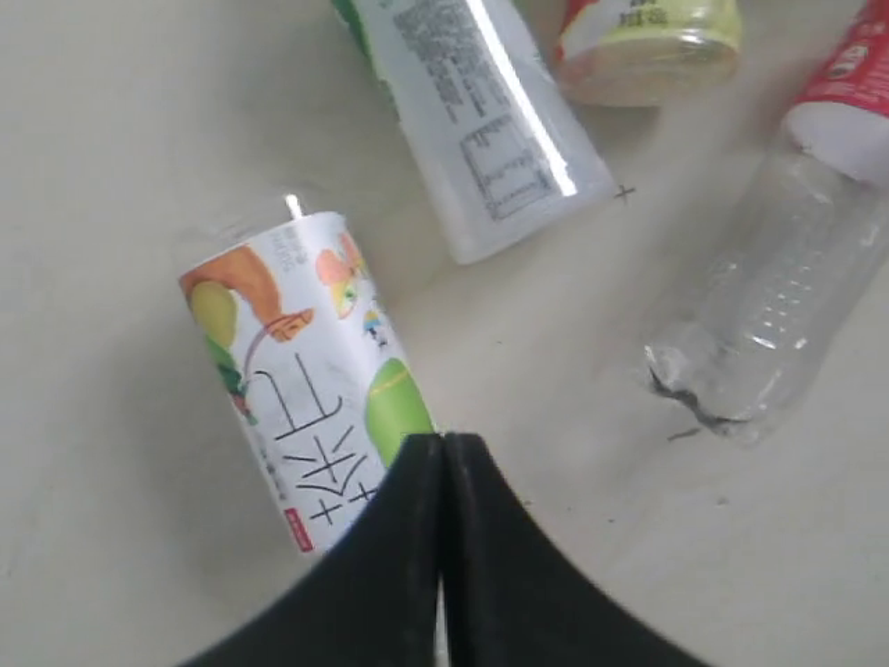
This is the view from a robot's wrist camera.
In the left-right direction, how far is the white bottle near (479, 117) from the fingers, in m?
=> right 0.011 metres
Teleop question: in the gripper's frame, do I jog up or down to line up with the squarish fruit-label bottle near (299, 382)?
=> down
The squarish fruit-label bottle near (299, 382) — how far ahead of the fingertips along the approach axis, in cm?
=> 10.9 centimetres
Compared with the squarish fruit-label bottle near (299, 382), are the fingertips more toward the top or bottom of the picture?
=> bottom
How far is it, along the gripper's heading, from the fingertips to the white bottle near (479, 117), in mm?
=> 136 millimetres
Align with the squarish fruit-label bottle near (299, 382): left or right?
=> left
